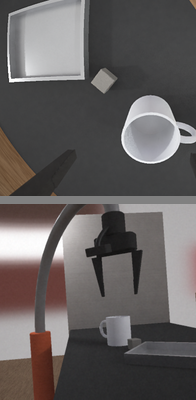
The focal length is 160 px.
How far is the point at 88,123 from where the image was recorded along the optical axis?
30.2cm

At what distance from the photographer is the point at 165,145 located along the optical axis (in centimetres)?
21.0

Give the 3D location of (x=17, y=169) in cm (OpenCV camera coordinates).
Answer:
(-32.4, 26.1, 52.4)

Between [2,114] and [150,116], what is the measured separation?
0.372 metres

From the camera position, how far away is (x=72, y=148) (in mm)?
332

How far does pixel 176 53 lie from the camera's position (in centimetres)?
22.3

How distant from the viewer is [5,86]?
352 mm

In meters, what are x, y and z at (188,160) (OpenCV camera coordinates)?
(0.172, 0.127, 0.261)

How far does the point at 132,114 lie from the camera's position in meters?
0.201

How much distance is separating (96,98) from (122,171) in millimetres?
164

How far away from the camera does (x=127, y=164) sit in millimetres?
303

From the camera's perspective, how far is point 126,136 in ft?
0.697

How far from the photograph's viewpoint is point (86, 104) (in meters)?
0.294

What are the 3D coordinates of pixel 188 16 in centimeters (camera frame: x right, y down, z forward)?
(13.6, -13.4, 20.2)
